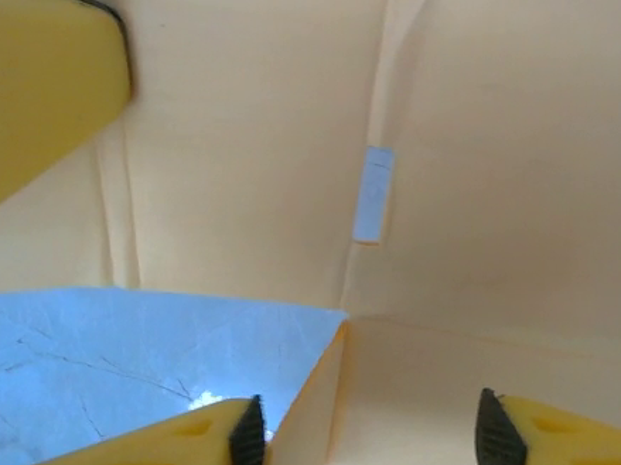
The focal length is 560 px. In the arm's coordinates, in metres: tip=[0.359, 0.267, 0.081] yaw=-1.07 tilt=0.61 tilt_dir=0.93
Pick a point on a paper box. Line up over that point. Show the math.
Paper box: at (590, 101)
Going straight down, the gripper lands at: (439, 358)
Gap right in the picture ≈ 0.043 m
Gap up in the picture ≈ 0.070 m
Picture right, in the arm's axes = (cos(yaw), sin(yaw)) = (cos(-1.07), sin(-1.07)) = (0.480, -0.877)
Picture up, in the arm's axes = (-sin(yaw), cos(yaw)) = (0.877, 0.480)
Move = gap right * picture right + gap up * picture up = 0.043 * (0.480, -0.877) + 0.070 * (0.877, 0.480) = (0.082, -0.004) m
New position = tip + move = (0.359, 0.267) + (0.082, -0.004) = (0.441, 0.263) m
Distance to move = sqrt(0.082^2 + (-0.004)^2) = 0.082 m
Lined up to begin with (within 0.02 m)? 0.082 >= 0.02, so no
